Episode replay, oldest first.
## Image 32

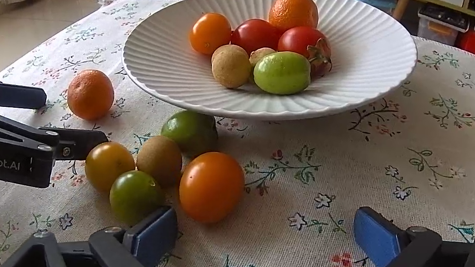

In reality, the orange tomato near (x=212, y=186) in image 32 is 29 mm wide.
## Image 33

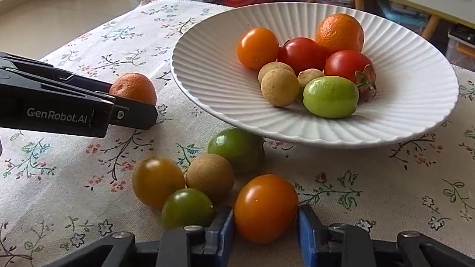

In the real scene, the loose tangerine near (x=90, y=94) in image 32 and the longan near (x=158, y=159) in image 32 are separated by 89 mm, point to point.
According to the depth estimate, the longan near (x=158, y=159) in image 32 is 155 mm from the camera.
